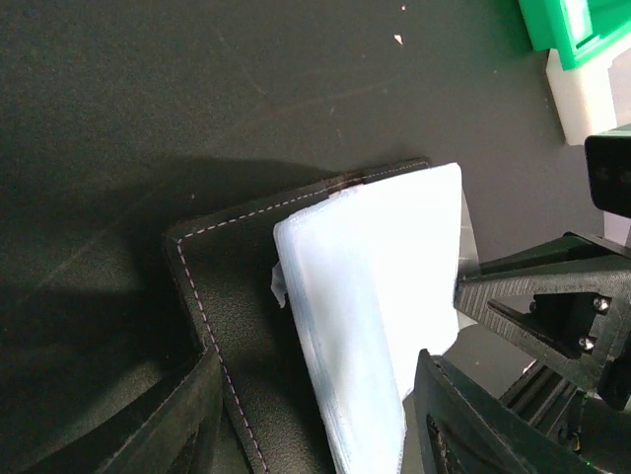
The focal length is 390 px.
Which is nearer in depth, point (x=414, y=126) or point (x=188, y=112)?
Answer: Point (x=188, y=112).
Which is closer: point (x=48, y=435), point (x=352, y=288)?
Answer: Point (x=48, y=435).
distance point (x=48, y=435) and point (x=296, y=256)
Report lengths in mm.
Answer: 73 millimetres.
